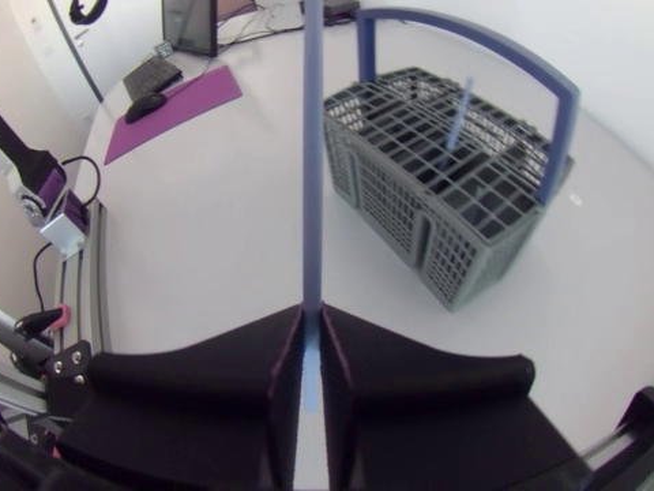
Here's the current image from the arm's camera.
i need the depth for the spot at (506, 63)
54.4 centimeters

Camera distance of the spot at (61, 304)?
28.3 centimeters

how far is the spot at (368, 217) from the spot at (435, 206) in real life
13.6 centimeters

